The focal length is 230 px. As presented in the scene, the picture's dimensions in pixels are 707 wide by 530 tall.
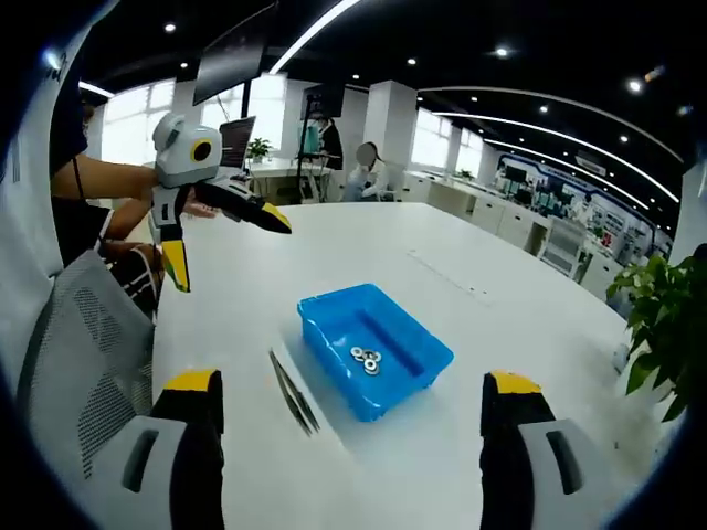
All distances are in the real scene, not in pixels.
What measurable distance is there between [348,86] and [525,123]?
381.8 cm

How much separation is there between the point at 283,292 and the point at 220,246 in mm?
256

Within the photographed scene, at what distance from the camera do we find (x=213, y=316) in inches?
12.07

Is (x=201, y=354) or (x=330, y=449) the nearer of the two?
(x=330, y=449)

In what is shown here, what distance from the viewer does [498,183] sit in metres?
4.258

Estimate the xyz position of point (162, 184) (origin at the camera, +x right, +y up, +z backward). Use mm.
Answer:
(-206, 91, -173)

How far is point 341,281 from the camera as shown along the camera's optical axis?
1.458 feet

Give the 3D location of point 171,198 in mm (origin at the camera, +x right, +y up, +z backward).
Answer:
(-192, 75, -180)

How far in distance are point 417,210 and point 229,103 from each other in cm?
409.6

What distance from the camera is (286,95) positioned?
3.314 meters

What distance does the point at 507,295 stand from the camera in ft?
1.559

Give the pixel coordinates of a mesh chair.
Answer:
[77,342]

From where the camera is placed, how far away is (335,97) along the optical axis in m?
1.562

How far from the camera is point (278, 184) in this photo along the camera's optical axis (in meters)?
2.483

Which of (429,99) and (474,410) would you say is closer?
(474,410)

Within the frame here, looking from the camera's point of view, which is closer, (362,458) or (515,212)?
(362,458)

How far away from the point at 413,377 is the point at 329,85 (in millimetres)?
2119

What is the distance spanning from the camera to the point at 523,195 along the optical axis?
387.9 centimetres
